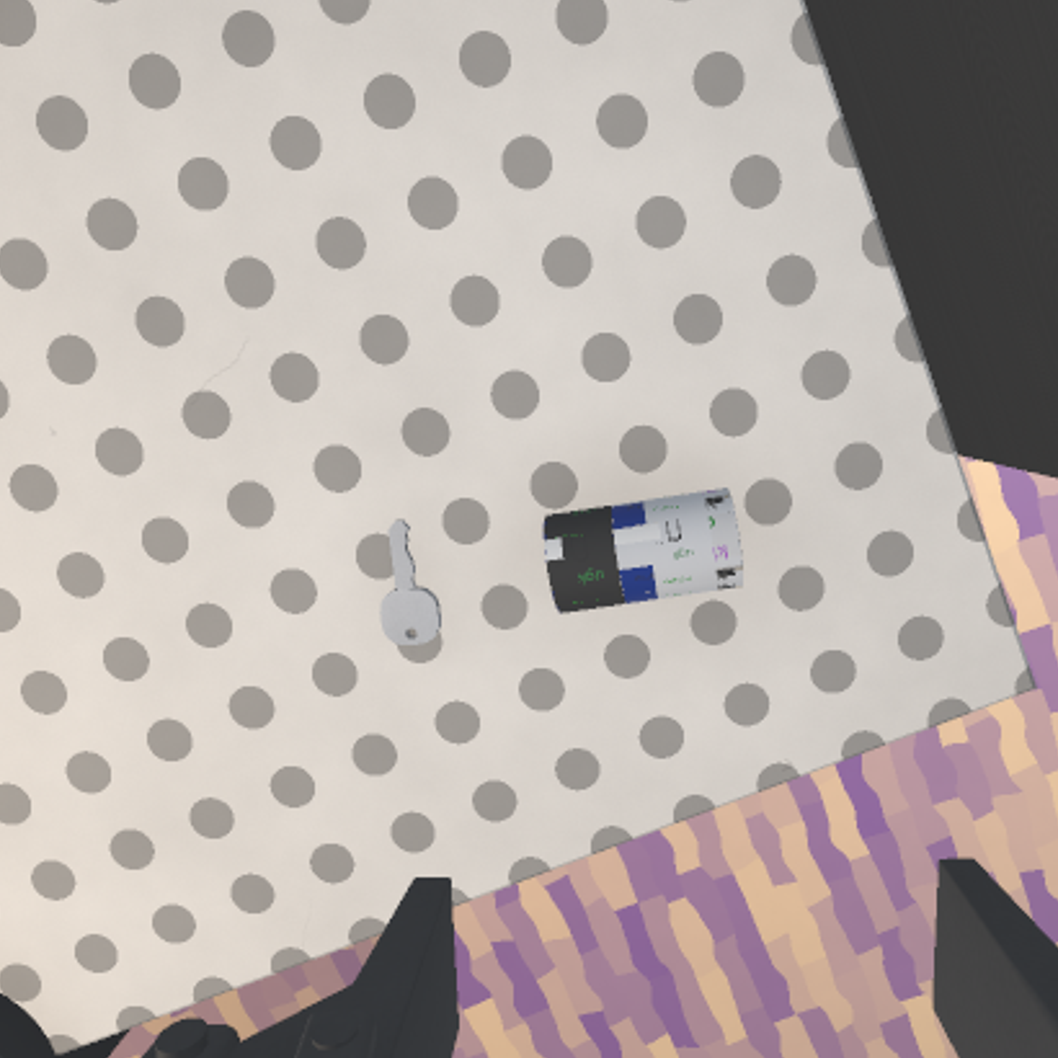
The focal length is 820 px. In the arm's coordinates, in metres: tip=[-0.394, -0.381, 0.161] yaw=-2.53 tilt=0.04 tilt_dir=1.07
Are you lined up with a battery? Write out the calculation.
Battery: pixel (643, 550)
Going straight down, the gripper lands at: (665, 605)
Gap right in the picture ≈ -0.007 m
Gap up in the picture ≈ 0.027 m
Picture right, in the arm's axes = (cos(yaw), sin(yaw)) = (cos(-2.53), sin(-2.53)) = (-0.819, -0.574)
Picture up, in the arm's axes = (-sin(yaw), cos(yaw)) = (0.574, -0.819)
Move = gap right × picture right + gap up × picture up = -0.007 × (-0.819, -0.574) + 0.027 × (0.574, -0.819) = (0.021, -0.018) m
Goal = tip + move = (-0.394, -0.381) + (0.021, -0.018) = (-0.373, -0.399) m
Length of the move = √(0.021² + (-0.018)²) = 0.028 m
Lined up (within 0.02 m)? 0.028 ≥ 0.02, so no
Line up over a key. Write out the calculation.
Key: pixel (409, 597)
Going straight down, the gripper lands at: (665, 605)
Gap right in the picture ≈ -0.089 m
Gap up in the picture ≈ 0.005 m
Picture right, in the arm's axes = (cos(yaw), sin(yaw)) = (cos(-2.53), sin(-2.53)) = (-0.819, -0.574)
Picture up, in the arm's axes = (-sin(yaw), cos(yaw)) = (0.574, -0.819)
Move = gap right × picture right + gap up × picture up = -0.089 × (-0.819, -0.574) + 0.005 × (0.574, -0.819) = (0.076, 0.047) m
Goal = tip + move = (-0.394, -0.381) + (0.076, 0.047) = (-0.318, -0.334) m
Length of the move = √(0.076² + 0.047²) = 0.089 m
Lined up before moving (within 0.02 m)? 0.089 ≥ 0.02, so no
